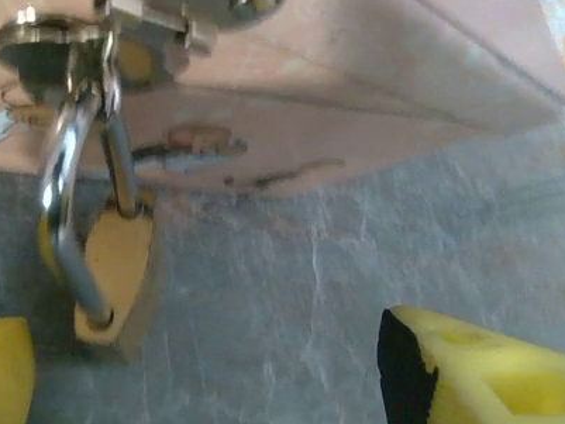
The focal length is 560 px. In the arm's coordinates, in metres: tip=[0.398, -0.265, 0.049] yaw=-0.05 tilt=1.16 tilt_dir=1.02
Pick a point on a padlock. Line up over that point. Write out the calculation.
Padlock: at (113, 281)
Spot straight below the gripper: (128, 350)
Offset right in the picture ≈ -0.011 m
Offset up in the picture ≈ 0.009 m
Picture right, in the arm's axes = (cos(yaw), sin(yaw)) = (cos(-0.05), sin(-0.05)) = (0.999, -0.050)
Picture up, in the arm's axes = (-sin(yaw), cos(yaw)) = (0.050, 0.999)
Move = offset right × picture right + offset up × picture up = -0.011 × (0.999, -0.050) + 0.009 × (0.050, 0.999) = (-0.011, 0.010) m
New position = tip + move = (0.398, -0.265) + (-0.011, 0.010) = (0.387, -0.255) m
Length of the move = √((-0.011)² + 0.010²) = 0.015 m
Already lined up (within 0.02 m)? 0.015 < 0.02, so yes
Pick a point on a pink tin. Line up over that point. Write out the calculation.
Pink tin: at (367, 6)
Spot straight below the gripper: (128, 350)
Offset right in the picture ≈ -0.020 m, ignoring height (the point only appears right of the landing spot because of the viewpoint)
Offset up in the picture ≈ 0.032 m
Picture right, in the arm's axes = (cos(yaw), sin(yaw)) = (cos(-0.05), sin(-0.05)) = (0.999, -0.050)
Picture up, in the arm's axes = (-sin(yaw), cos(yaw)) = (0.050, 0.999)
Move = offset right × picture right + offset up × picture up = -0.020 × (0.999, -0.050) + 0.032 × (0.050, 0.999) = (-0.018, 0.033) m
New position = tip + move = (0.398, -0.265) + (-0.018, 0.033) = (0.380, -0.232) m
Length of the move = √((-0.018)² + 0.033²) = 0.038 m
Already lined up (within 0.02 m)? 0.038 ≥ 0.02, so no
